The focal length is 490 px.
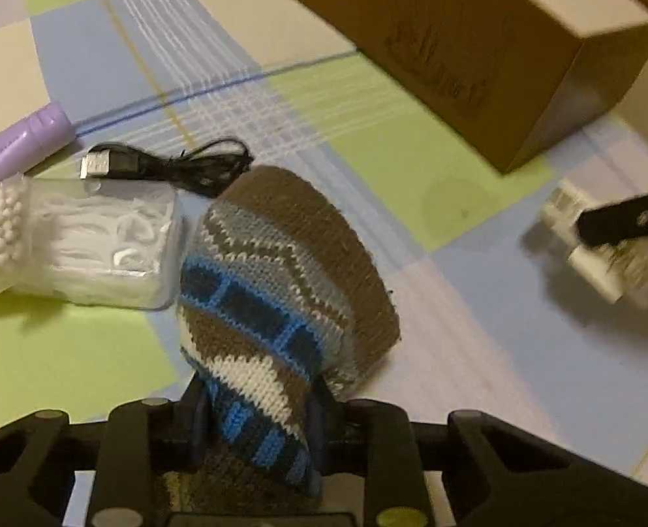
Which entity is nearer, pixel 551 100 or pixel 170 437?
pixel 170 437

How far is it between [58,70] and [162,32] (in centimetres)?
8.8

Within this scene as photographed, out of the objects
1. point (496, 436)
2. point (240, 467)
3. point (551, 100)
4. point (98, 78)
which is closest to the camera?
point (496, 436)

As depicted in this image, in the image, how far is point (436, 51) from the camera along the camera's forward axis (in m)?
0.31

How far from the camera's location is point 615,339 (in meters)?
0.26

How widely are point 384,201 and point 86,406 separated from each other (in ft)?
0.64

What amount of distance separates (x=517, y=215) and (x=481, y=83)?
87 millimetres

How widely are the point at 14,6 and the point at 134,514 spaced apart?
0.46 meters

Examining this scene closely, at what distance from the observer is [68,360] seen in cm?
19.5

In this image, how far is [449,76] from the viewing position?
31.0 cm

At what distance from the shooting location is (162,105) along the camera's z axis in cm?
29.5

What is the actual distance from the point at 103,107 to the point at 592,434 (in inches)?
13.87

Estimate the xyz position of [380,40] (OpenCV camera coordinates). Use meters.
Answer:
(0.047, -0.168, 0.343)

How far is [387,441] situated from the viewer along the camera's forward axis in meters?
0.09

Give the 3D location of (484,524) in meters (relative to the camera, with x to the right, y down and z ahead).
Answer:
(0.024, 0.036, 0.060)

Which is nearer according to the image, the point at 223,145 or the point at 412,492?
the point at 412,492

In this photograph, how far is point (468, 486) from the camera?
0.263 feet

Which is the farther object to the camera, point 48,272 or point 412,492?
point 48,272

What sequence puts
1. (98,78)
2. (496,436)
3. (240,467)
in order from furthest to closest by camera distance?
1. (98,78)
2. (240,467)
3. (496,436)

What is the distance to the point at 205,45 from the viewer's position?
1.107ft

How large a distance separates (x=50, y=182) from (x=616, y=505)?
0.25 meters

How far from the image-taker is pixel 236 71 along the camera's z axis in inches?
12.82

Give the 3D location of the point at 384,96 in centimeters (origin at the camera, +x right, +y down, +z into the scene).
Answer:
(4.6, -12.0, 34.1)
